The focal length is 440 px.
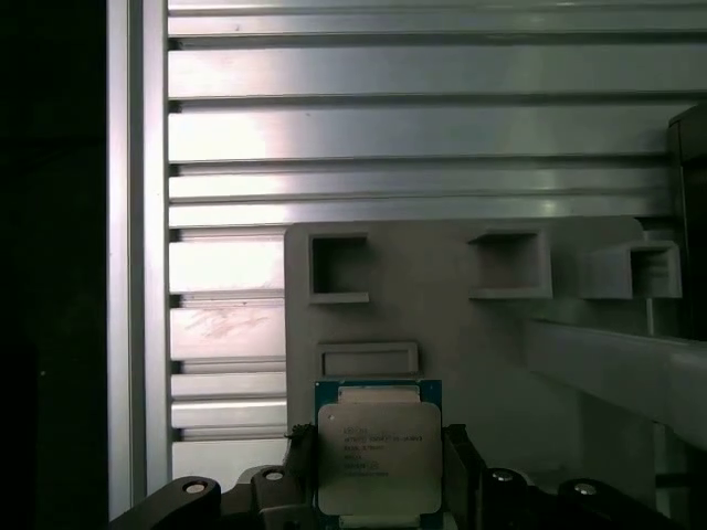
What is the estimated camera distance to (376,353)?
247mm

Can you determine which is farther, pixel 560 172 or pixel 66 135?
pixel 66 135

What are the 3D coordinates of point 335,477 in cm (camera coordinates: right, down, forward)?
(-0.5, 7.1, 14.8)

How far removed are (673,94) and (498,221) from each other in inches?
5.53

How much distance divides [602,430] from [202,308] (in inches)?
9.86

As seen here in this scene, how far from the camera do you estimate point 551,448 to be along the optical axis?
0.846ft

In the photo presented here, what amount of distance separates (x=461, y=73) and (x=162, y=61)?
186 mm

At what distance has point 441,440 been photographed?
0.150 meters

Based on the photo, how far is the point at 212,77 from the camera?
0.270 meters

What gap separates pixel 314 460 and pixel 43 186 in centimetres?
122.7

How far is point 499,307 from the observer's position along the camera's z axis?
260 mm

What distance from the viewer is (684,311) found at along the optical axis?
261 millimetres

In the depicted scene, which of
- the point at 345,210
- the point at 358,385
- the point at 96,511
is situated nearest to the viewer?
the point at 358,385

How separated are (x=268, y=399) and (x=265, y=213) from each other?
11.2 cm

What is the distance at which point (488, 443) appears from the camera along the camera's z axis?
25.7 cm

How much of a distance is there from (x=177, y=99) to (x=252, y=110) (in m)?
0.047

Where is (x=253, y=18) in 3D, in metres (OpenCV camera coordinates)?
(-0.061, -0.158, 0.273)

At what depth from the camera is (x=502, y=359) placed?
0.851 ft

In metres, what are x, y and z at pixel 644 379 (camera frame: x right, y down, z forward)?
(0.103, 0.039, 0.153)

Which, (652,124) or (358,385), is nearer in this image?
(358,385)

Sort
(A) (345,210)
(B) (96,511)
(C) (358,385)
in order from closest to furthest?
(C) (358,385), (A) (345,210), (B) (96,511)

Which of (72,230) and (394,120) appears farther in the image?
(72,230)

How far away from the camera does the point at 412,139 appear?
271 mm
